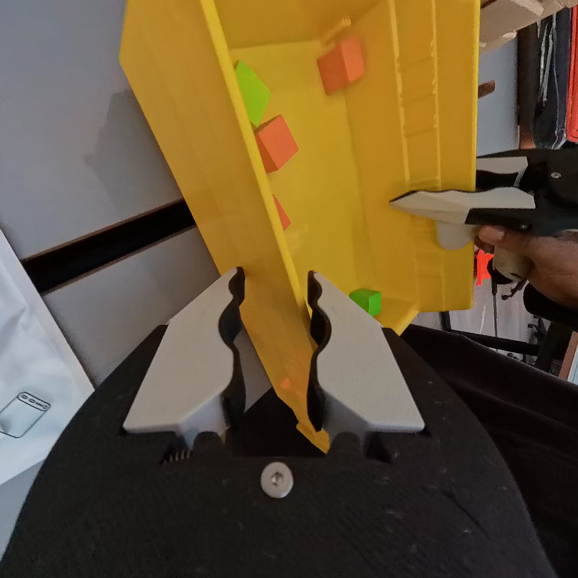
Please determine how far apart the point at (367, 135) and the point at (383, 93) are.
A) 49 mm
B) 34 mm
B
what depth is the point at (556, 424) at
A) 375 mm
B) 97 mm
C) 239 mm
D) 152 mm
C
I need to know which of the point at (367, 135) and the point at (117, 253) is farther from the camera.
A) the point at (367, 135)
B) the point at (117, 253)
A
